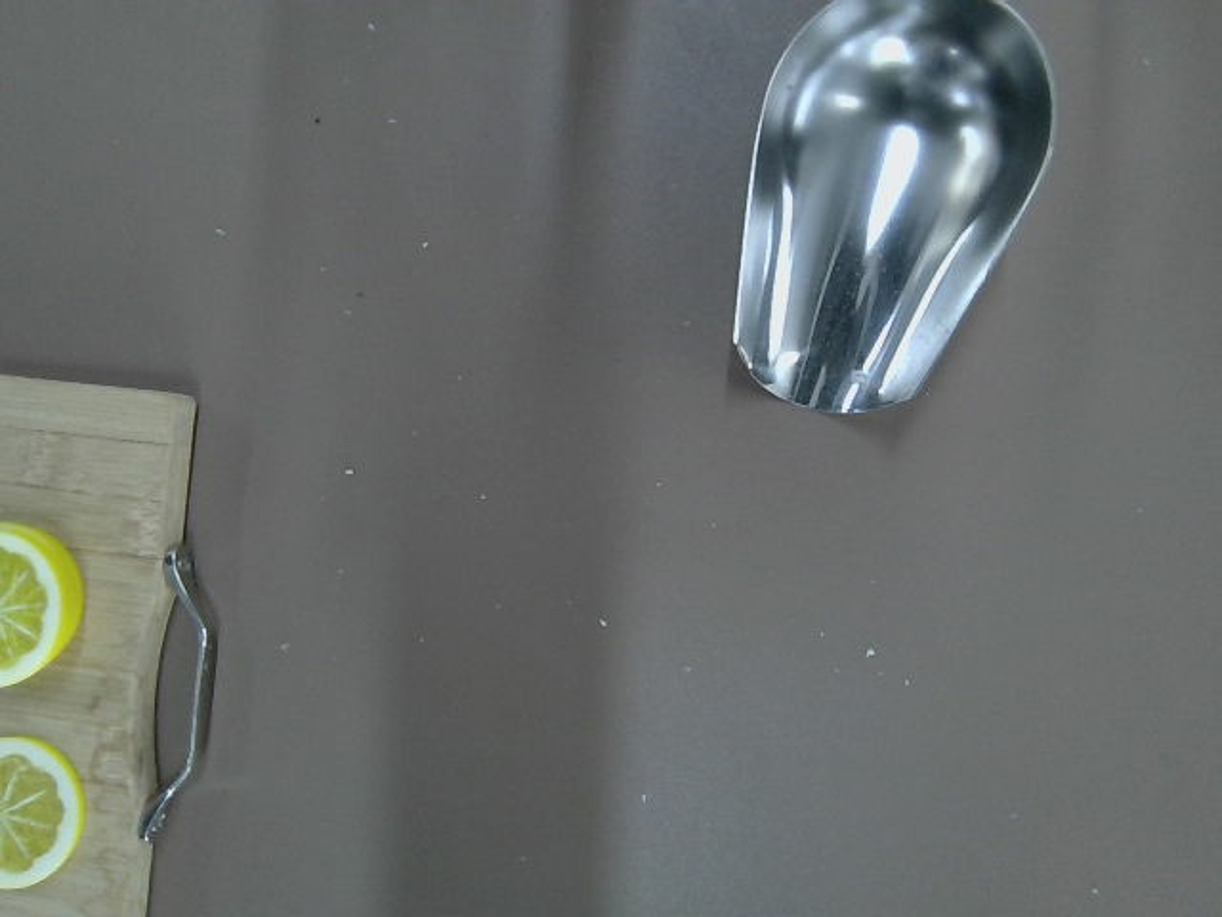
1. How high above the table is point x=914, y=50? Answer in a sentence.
Its height is 1.4 inches.
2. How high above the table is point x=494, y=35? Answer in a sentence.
Its height is 0.0 inches.
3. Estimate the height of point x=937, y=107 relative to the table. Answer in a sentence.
Its height is 1.3 inches.
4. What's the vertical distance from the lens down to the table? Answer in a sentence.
It's 13.7 inches up.
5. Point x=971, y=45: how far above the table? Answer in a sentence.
It's 1.4 inches up.
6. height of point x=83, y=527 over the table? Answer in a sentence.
It's 0.6 inches up.
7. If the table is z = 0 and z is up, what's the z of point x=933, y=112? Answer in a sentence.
Its height is 1.3 inches.
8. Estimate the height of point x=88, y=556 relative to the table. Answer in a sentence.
Its height is 0.7 inches.
